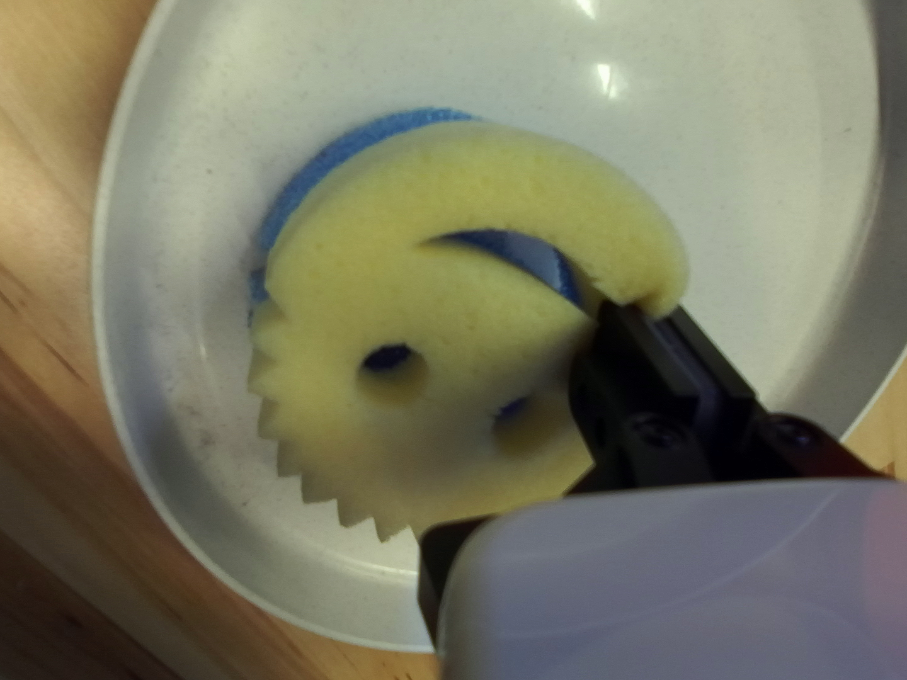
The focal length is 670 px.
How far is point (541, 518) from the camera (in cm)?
7.7
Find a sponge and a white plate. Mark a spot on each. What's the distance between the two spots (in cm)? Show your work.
Sponge: pixel (417, 339), depth ~ 14.5 cm
White plate: pixel (715, 90), depth ~ 18.3 cm
Gap across the image ~ 10.9 cm
Depth gap = 18.3 - 14.5 = 3.8 cm
Distance = sqrt(gap across the image**2 + depth gap**2) = sqrt(10.9**2 + 3.8**2) = 11.5 cm
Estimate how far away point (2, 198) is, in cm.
14.5
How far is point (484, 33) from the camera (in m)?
0.158
